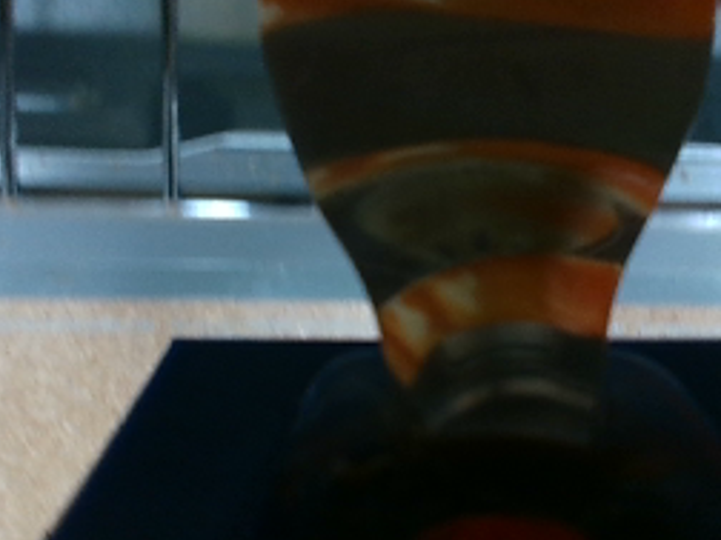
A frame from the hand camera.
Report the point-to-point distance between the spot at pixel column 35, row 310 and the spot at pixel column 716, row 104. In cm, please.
17.7 centimeters
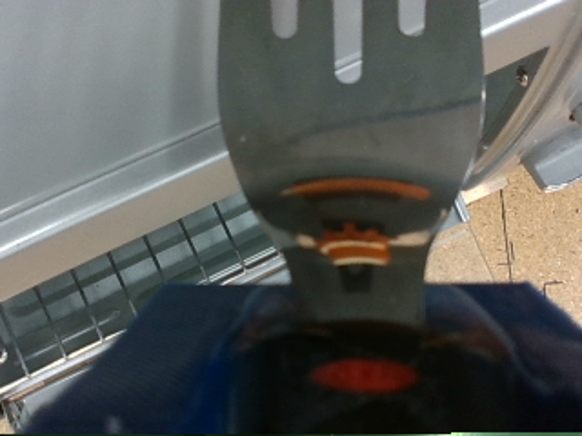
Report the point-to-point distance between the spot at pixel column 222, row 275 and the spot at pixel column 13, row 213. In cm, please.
13.3 centimeters
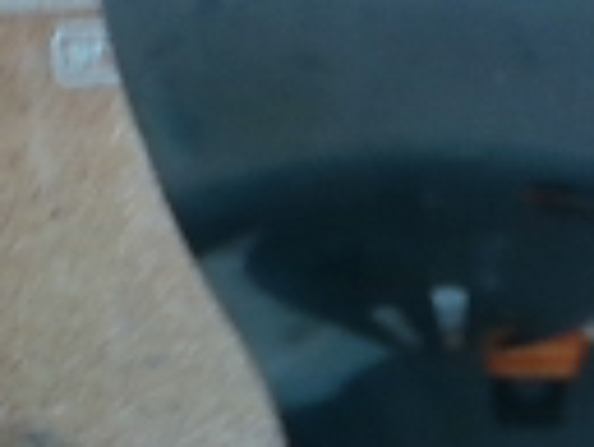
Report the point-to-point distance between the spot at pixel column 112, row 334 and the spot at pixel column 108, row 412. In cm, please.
2.0 centimeters
